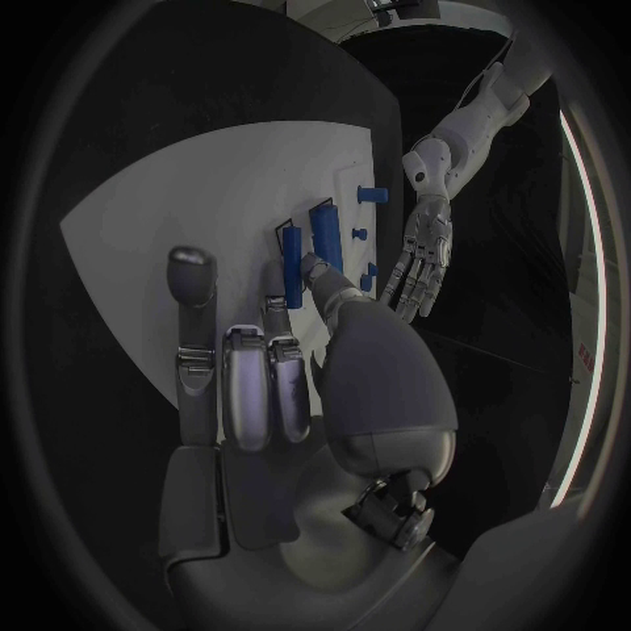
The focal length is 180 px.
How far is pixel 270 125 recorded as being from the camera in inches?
4.34

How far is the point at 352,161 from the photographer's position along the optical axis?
214 millimetres

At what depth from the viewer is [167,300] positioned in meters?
0.083

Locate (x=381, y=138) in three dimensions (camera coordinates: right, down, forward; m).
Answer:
(0.158, -0.311, 0.297)

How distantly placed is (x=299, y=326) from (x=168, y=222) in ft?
0.468

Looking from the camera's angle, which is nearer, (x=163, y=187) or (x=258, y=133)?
(x=163, y=187)

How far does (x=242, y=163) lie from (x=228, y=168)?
1.2 centimetres

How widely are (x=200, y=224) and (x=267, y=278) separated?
6.5 cm

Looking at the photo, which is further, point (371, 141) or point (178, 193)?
point (371, 141)

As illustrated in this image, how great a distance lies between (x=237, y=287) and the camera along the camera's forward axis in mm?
123

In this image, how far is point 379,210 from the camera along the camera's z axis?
0.339m

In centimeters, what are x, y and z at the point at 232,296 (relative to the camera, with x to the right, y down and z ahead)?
(-5.6, -1.1, 12.0)

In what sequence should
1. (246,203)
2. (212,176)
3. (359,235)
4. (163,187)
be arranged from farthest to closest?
(359,235) → (246,203) → (212,176) → (163,187)

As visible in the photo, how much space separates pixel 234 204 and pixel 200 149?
1.51 inches

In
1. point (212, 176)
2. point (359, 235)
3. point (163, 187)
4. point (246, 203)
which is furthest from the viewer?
point (359, 235)

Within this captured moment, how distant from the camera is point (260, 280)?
0.139 m

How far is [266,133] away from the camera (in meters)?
0.110

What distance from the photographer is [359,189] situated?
22.5 cm

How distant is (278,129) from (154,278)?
0.131 metres

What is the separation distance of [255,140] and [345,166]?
141mm

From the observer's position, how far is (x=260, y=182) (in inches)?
4.65

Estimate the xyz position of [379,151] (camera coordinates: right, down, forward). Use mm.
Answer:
(145, -274, 294)

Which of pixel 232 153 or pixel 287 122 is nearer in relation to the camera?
pixel 232 153
